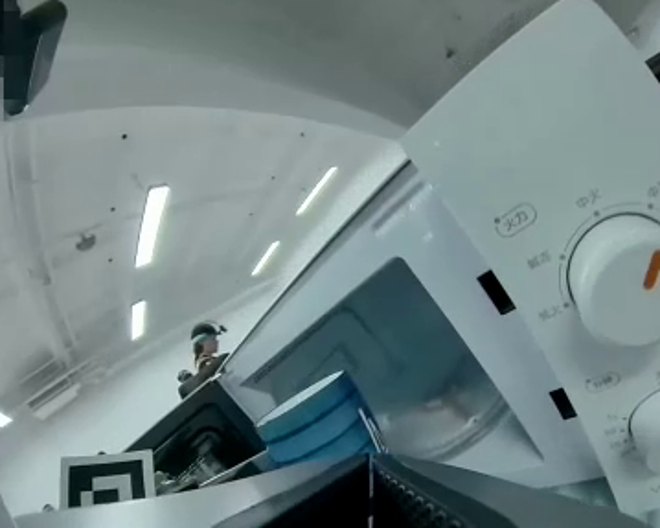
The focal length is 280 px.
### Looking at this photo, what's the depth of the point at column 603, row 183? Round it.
About 6cm.

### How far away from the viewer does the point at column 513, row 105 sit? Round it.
About 7cm.

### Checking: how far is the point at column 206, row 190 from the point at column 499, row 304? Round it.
About 410cm.

